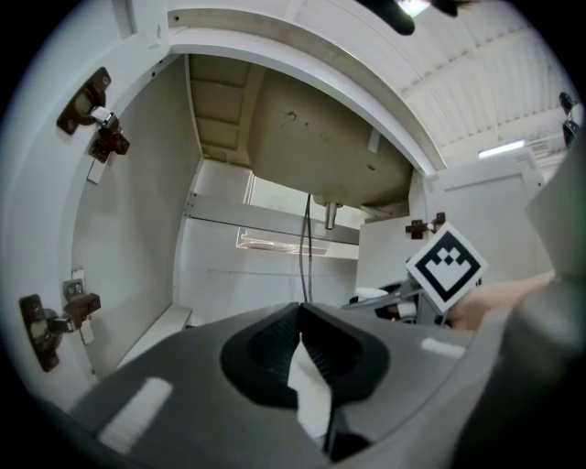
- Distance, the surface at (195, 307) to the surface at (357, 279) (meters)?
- 0.589 m.
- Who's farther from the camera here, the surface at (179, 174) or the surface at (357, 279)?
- The surface at (357, 279).
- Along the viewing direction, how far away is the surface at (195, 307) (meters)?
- 0.406 m.
